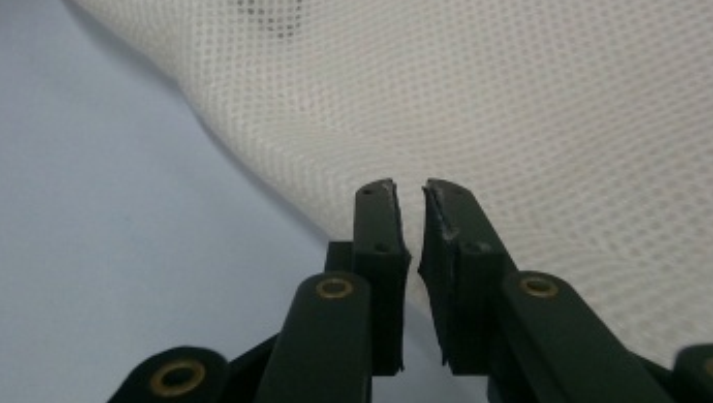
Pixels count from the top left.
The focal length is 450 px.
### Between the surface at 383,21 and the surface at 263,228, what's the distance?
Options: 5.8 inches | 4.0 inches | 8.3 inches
4.0 inches

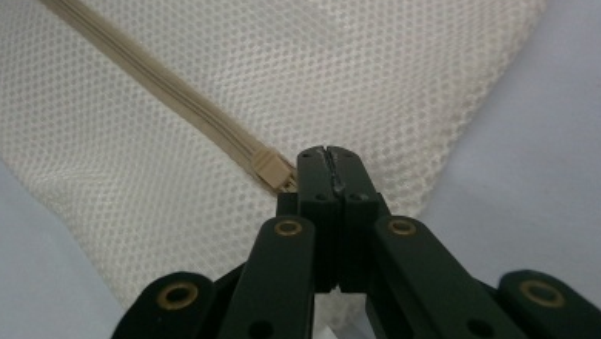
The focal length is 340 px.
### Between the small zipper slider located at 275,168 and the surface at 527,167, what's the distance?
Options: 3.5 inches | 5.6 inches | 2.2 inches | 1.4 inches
3.5 inches

